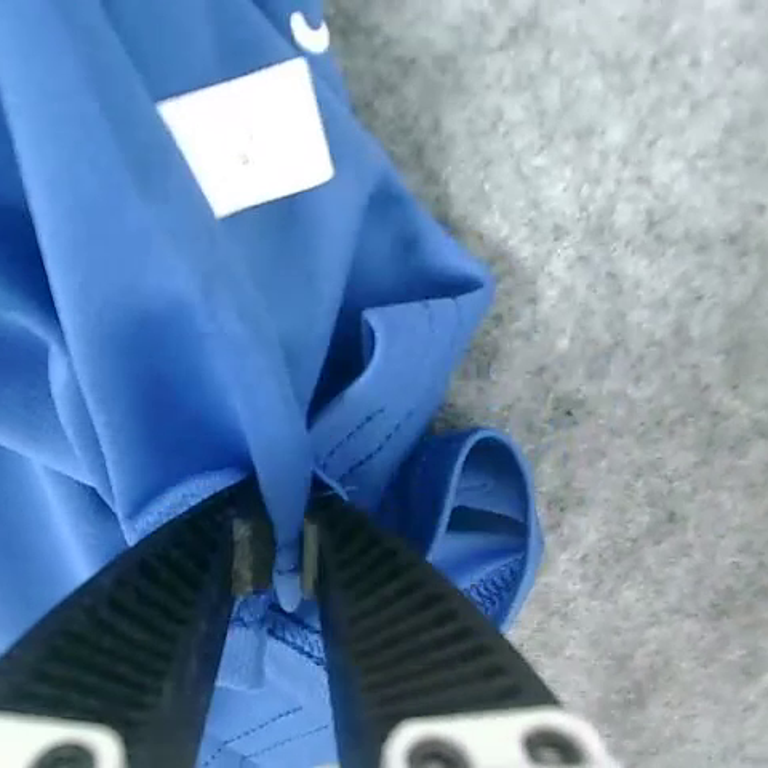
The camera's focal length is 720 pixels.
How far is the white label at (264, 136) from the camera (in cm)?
11.8
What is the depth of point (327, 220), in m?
0.124
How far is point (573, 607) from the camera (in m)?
0.172
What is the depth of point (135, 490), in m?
0.135
